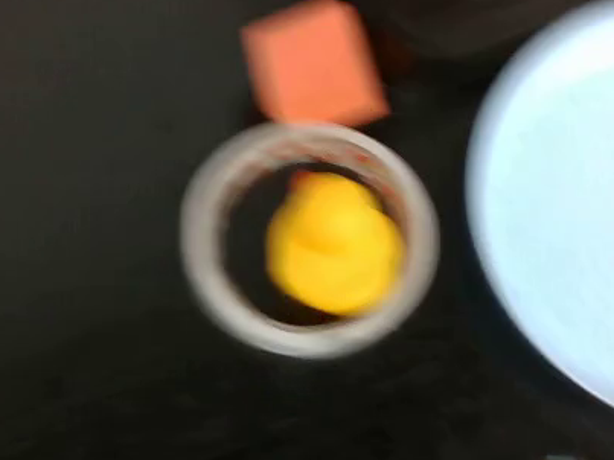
Taking depth into account, the point at 26,425 and the point at 334,227 are 5.6 inches apart.
Taking depth into account, the point at 511,32 and the point at 243,43 are 4.8 inches apart.
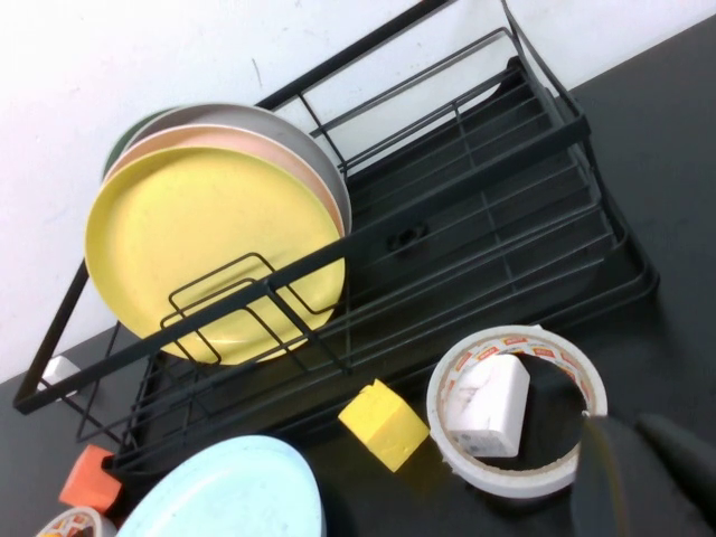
Taking depth into account, the point at 126,339 and the point at 49,250 are 5.6 inches apart.
Taking depth into account, the point at 586,321 and the point at 527,487 are 5.3 inches apart.
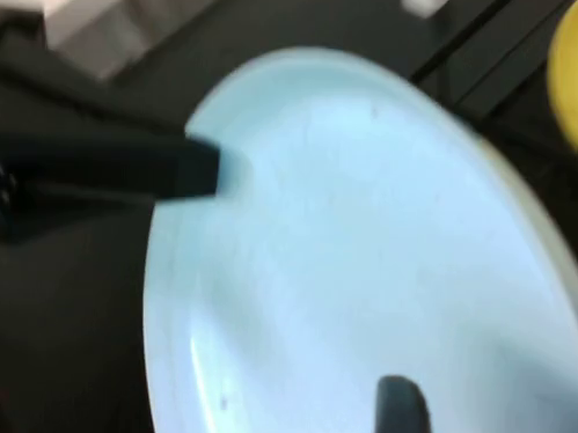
Taking depth into account, the point at 115,390 and the point at 136,183 are 13.3 inches apart.
Taking depth into account, the point at 59,250 and the point at 51,416 are 6.0 inches apart.
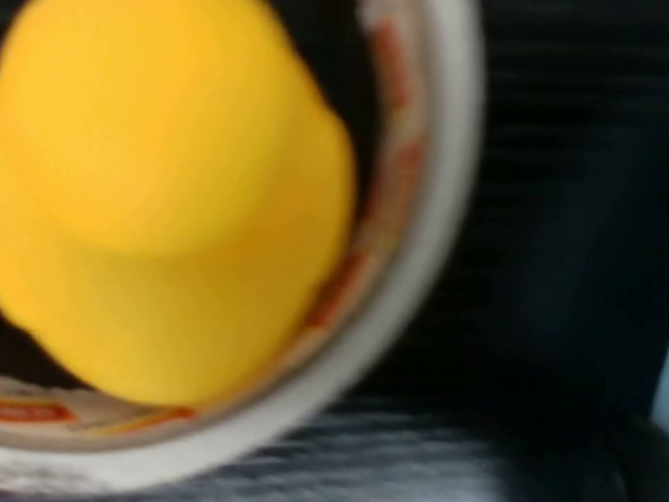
Taking depth into account, the point at 627,256 and the point at 426,484 are 2.3 inches apart.
Taking depth into account, the point at 444,405 and the point at 488,328 are 0.7 inches apart.
